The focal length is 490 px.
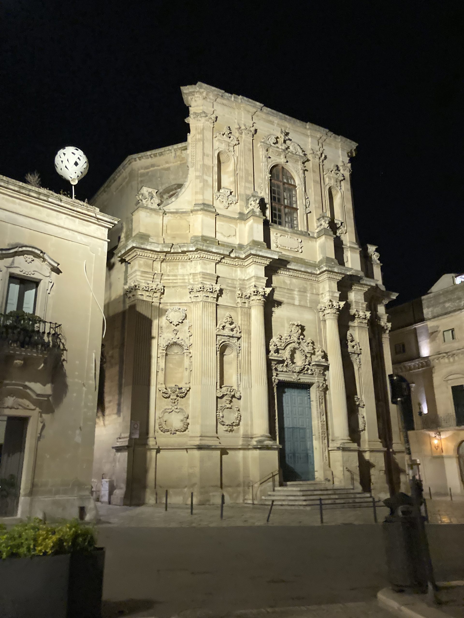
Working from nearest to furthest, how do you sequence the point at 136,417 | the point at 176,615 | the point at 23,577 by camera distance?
the point at 23,577 < the point at 176,615 < the point at 136,417

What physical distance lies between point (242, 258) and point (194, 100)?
758 centimetres

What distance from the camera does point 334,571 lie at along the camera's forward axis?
7.52 m

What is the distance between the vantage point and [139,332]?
723 inches

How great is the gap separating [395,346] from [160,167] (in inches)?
769

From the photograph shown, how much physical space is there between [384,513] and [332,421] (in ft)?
18.6

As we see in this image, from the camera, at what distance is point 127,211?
2428 cm

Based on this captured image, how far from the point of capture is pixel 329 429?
20250 mm

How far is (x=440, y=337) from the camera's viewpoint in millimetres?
29969

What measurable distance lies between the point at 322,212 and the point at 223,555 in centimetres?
1782

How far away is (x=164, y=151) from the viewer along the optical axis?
79.4ft

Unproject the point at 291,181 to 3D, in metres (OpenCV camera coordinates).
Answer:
(2.84, -6.12, 23.75)

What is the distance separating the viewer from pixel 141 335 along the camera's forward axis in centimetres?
1836

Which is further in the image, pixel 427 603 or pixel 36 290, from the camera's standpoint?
pixel 36 290

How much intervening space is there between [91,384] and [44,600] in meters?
8.62

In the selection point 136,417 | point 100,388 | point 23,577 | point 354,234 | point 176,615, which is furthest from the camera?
point 354,234

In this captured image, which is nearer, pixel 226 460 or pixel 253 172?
pixel 226 460

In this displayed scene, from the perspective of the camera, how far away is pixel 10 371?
37.7 feet

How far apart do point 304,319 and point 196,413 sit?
21.6ft

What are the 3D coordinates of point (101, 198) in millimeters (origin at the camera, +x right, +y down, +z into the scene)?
(-7346, -6216, 27828)

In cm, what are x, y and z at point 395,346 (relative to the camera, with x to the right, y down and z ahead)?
(1102, 253, 3328)

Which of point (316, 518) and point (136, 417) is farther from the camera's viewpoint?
point (136, 417)

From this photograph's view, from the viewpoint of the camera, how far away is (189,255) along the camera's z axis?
1950 centimetres
